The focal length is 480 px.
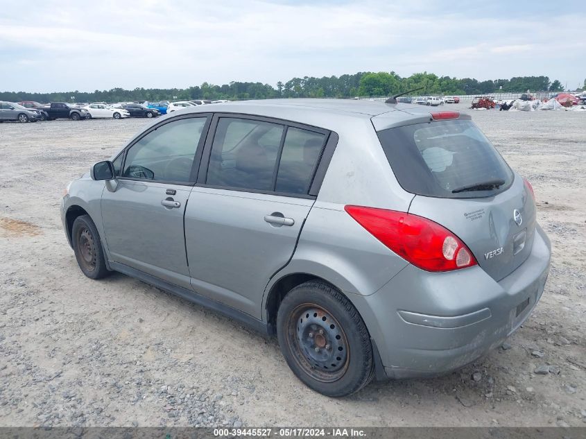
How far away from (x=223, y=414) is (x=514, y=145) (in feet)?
52.3

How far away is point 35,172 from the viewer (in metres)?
12.1

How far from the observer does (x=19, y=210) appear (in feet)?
26.3

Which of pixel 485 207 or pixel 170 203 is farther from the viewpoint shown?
pixel 170 203

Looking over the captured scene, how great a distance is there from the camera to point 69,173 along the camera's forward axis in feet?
38.8

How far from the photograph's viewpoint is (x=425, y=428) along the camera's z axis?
2.74 meters

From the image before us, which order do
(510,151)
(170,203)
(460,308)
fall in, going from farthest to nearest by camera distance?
(510,151) → (170,203) → (460,308)

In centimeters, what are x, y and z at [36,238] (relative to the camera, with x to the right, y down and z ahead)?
(-344, 25, 641)

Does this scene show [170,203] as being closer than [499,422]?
No

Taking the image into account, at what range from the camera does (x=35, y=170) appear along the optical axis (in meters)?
12.3

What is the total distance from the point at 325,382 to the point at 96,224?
2.82m

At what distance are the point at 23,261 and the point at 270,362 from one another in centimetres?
360

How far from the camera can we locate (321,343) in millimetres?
3008

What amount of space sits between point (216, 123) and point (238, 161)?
43 centimetres

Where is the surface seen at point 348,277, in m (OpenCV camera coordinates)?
(0.31, 0.32, 2.67)

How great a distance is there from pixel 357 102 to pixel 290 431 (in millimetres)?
2333

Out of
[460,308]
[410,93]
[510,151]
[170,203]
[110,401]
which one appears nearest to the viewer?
[460,308]

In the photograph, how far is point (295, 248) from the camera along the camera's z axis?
2910mm

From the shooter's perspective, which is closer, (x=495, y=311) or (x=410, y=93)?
(x=495, y=311)

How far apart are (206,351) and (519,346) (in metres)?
2.33

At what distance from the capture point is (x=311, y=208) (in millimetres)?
2883

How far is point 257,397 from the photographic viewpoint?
3.06 m

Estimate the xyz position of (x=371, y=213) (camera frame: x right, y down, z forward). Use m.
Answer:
(0.43, -0.03, 2.65)
